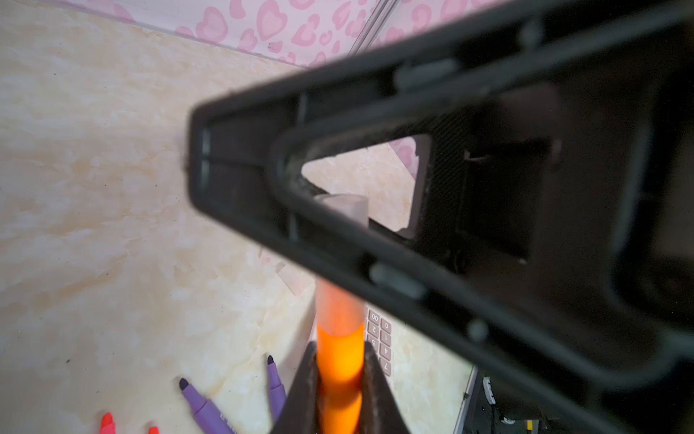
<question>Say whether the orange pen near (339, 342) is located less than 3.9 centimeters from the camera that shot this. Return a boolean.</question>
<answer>False</answer>
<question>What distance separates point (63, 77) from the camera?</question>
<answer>26.8 centimeters from the camera.</answer>
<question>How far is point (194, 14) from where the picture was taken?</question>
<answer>It's 43.3 centimeters away.</answer>
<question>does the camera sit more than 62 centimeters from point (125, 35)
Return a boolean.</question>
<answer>False</answer>
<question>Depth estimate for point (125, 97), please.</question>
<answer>29.8 centimeters from the camera.</answer>
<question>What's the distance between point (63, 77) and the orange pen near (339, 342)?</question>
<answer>40.3 centimeters or so.</answer>
